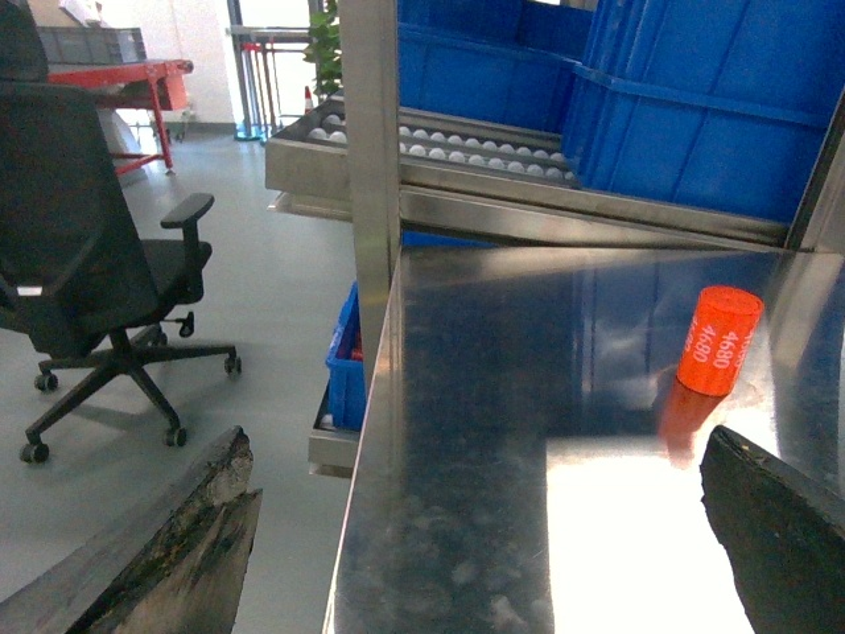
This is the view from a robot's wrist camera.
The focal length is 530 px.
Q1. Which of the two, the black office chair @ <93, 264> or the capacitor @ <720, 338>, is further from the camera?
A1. the black office chair

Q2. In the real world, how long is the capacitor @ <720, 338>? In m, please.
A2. roughly 0.095 meters

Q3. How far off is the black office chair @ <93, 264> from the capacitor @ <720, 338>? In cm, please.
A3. roughly 139.3 centimeters

